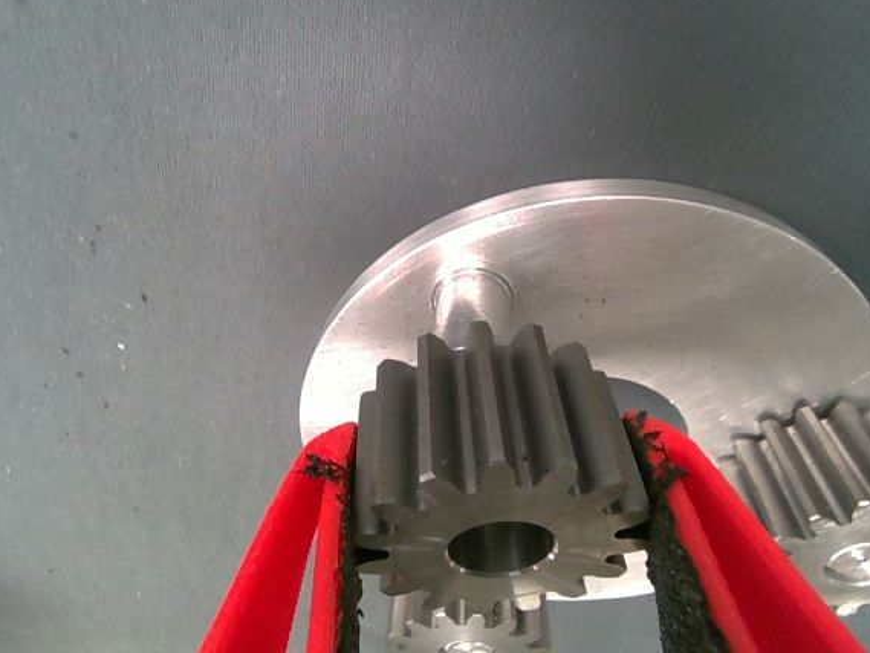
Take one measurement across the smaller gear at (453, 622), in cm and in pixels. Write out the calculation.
Actual size ≈ 3.4 cm
Endpoints: (392, 622), (546, 622)
Apparent size = 546 - 392 = 154 px
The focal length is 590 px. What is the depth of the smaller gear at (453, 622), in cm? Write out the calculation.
Distance = focal length · actual size / apparent size = 590 · 3.4 / 154 = 13.0 cm
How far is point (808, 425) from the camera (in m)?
0.134
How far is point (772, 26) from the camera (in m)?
0.097
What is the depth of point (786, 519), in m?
0.127
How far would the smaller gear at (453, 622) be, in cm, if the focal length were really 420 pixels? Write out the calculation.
Distance = focal length · actual size / apparent size = 420 · 3.4 / 154 = 9.3 cm
